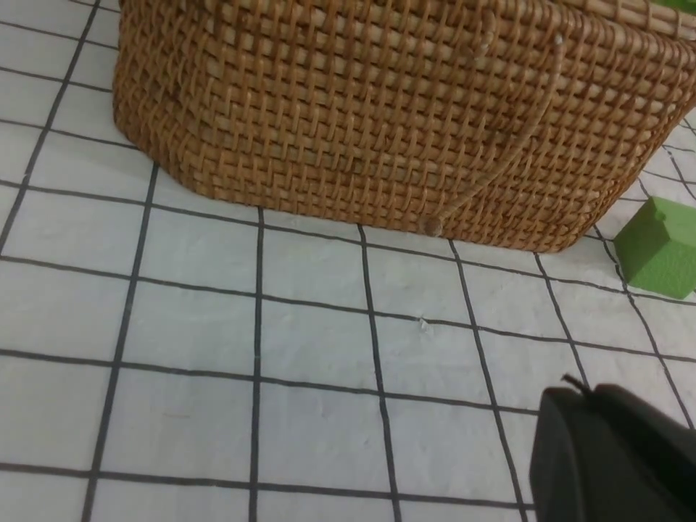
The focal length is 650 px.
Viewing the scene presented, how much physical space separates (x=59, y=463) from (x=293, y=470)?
7.3 centimetres

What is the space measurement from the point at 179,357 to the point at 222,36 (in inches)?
4.63

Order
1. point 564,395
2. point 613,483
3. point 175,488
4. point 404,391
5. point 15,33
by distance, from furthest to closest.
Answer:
point 15,33
point 404,391
point 175,488
point 564,395
point 613,483

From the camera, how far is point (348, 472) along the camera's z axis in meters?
0.224

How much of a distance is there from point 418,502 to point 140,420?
3.85 inches

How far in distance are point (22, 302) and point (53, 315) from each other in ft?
0.038

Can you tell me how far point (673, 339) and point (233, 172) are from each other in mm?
235

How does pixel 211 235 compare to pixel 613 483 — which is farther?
pixel 211 235

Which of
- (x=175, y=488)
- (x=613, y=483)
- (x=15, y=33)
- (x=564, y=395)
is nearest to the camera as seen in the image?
(x=613, y=483)

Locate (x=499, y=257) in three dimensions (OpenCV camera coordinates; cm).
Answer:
(7.7, -0.2, 33.8)

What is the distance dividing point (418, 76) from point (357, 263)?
0.090m

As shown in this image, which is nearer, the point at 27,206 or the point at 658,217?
the point at 27,206

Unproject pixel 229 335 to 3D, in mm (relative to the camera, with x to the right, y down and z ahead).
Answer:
(-45, 28, 248)

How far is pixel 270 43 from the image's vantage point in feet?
0.782

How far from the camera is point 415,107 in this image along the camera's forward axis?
261 millimetres

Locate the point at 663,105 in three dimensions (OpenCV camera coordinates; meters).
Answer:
(0.128, -0.063, 0.273)

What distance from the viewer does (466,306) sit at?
12.03 inches

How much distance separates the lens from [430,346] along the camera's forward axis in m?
0.279

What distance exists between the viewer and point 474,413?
261mm

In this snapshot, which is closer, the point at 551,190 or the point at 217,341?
the point at 217,341

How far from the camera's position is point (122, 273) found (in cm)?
25.3

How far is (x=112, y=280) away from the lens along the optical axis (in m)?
0.249

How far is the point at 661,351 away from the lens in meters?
0.329
